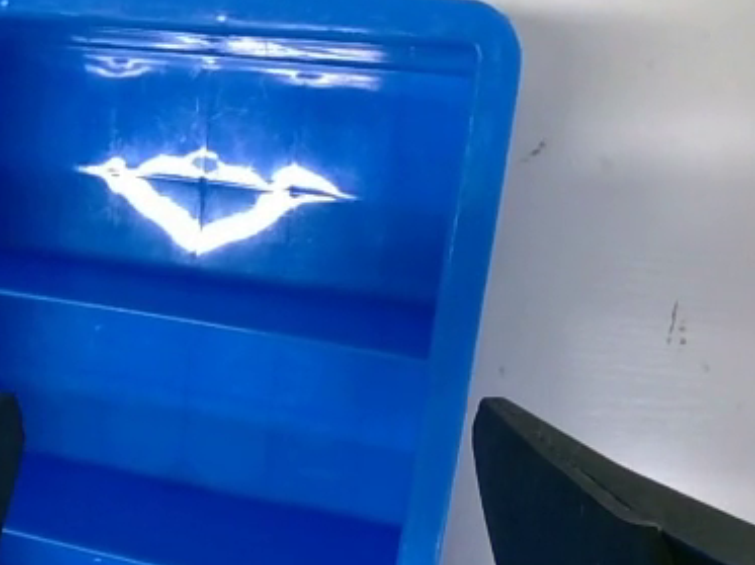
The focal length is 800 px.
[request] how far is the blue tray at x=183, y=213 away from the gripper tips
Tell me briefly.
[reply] Roughly 6in.
